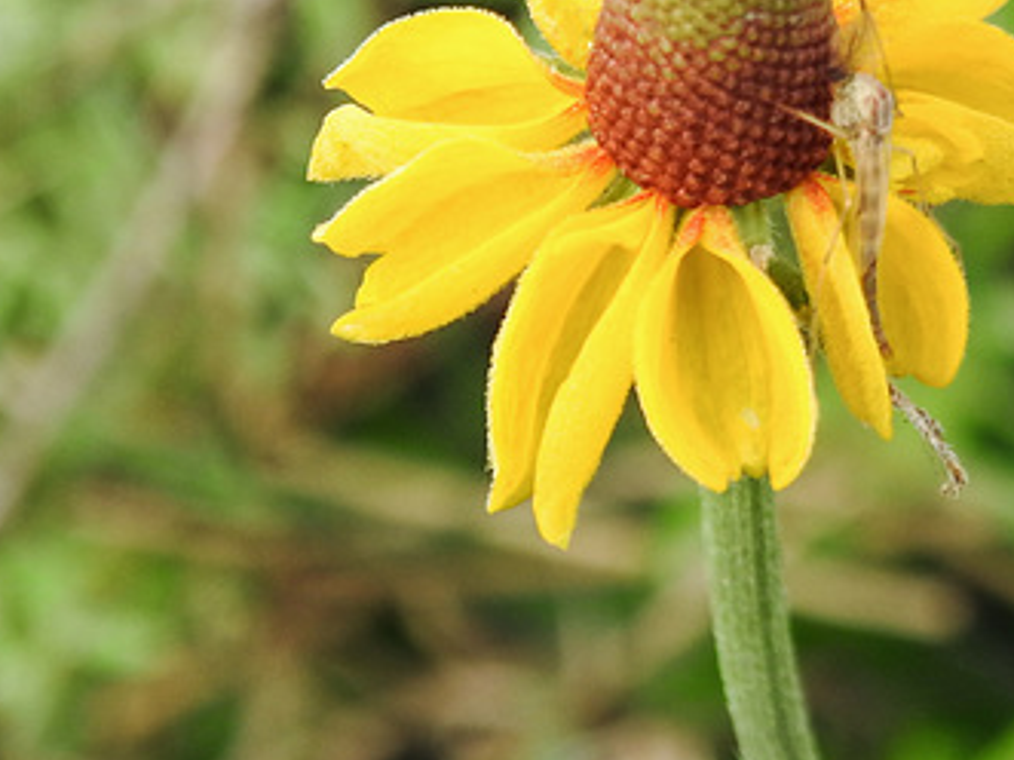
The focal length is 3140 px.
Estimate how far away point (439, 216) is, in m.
0.155
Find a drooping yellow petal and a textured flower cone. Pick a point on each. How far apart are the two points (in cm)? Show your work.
Drooping yellow petal: at (571, 357), depth ~ 15.7 cm
Textured flower cone: at (718, 26), depth ~ 14.8 cm
Offset across the image ~ 1.8 cm
Depth offset = 15.7 - 14.8 = 0.9 cm
Straight-line distance = sqrt(offset across the image**2 + depth offset**2) = sqrt(1.8**2 + 0.9**2) = 2.0 cm
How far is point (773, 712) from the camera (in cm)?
14.7
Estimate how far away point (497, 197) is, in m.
0.156
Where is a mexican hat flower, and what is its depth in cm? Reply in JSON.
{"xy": [696, 157], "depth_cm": 15.2}
